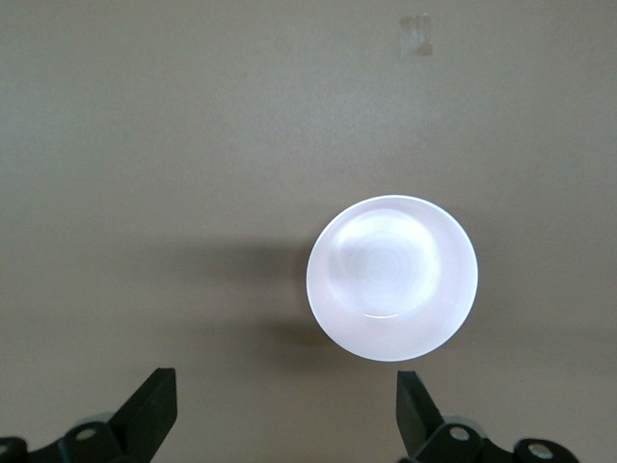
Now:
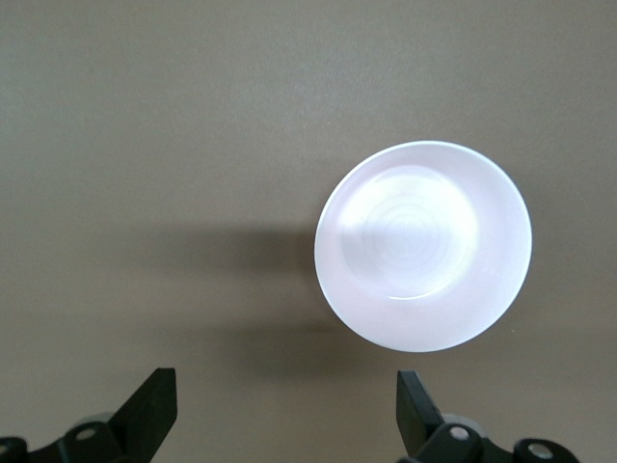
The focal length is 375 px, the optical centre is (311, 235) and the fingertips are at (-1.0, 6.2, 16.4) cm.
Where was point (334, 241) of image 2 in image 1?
[323, 270]
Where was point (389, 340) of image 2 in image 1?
[367, 352]
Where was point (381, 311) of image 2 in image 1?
[360, 327]
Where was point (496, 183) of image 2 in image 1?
[452, 230]
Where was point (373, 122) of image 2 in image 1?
[354, 174]
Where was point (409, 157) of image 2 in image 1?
[384, 204]
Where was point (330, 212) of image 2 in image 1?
[319, 247]
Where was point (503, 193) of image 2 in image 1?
[457, 238]
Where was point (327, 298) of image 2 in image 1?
[315, 316]
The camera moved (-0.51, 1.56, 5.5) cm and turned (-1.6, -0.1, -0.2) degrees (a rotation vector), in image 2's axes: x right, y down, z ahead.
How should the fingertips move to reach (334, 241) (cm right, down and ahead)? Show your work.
Same point in image 1: (323, 270)
Lens distortion: small
Corrected for the turn = (323, 270) rotated by (1.6, 0.1, 0.2) degrees = (324, 260)
Shift in y = 260 - 241 = 19 px
Pixels from centre = 260 - 235 = 25 px
Depth = (focal length · move down - pixels from centre · move ahead) / shift = (375 · 1.56 - 25 · 5.5) / 19 = (585 - 137.5) / 19 = 447.5 / 19 = 23.6 cm
Right of the camera = (x - centre x) · depth / focal length = (334 - 311) · 23.6 / 375 = 1.4 cm
Down from the camera = (y - centre y) · depth / focal length = (241 - 235) · 23.6 / 375 = 0.4 cm
Offset = (right, down, depth) - fingertips = (1.4, 0.4, 23.6) - (-1.0, 6.2, 16.4) = (2.4, -5.8, 7.2) cm
Between the fingers? no
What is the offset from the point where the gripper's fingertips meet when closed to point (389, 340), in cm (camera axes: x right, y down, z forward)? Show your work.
Same point in image 1: (367, 352)
Lens distortion: small
Corrected for the turn = (367, 352) rotated by (1.6, 0.1, 0.2) degrees = (367, 341)
Shift in x = 367 - 389 = -22 px
Pixels from centre = 367 - 311 = 56 px
Depth = (focal length · move right - pixels from centre · move ahead) / shift = (375 · (-0.51) - 56 · 5.5) / (-22) = (-191.25 - 308) / (-22) = -499.25 / (-22) = 22.7 cm
Right of the camera = (x - centre x) · depth / focal length = (389 - 311) · 22.7 / 375 = 4.7 cm
Down from the camera = (y - centre y) · depth / focal length = (340 - 235) · 22.7 / 375 = 6.4 cm
Offset = (right, down, depth) - fingertips = (4.7, 6.4, 22.7) - (-1.0, 6.2, 16.4) = (5.7, 0.2, 6.3) cm
Between the fingers? no
